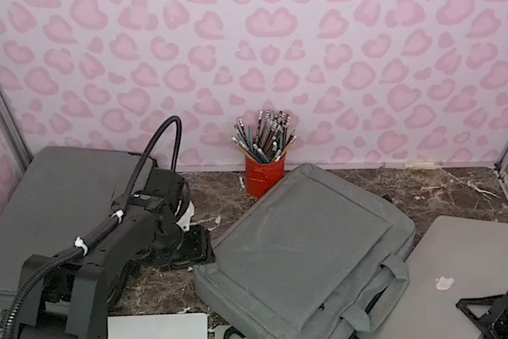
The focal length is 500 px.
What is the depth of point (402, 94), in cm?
111.3
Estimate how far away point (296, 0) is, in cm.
95.6
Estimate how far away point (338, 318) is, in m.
0.899
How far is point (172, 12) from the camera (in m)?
0.972
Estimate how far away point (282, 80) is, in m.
1.086
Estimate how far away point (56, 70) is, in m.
1.062
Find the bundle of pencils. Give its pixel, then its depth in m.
(266, 142), 1.113 m
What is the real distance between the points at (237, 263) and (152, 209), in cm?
30.6
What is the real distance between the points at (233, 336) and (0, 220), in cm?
57.4
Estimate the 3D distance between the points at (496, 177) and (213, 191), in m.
0.701
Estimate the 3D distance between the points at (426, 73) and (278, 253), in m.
0.507
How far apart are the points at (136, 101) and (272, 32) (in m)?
0.342
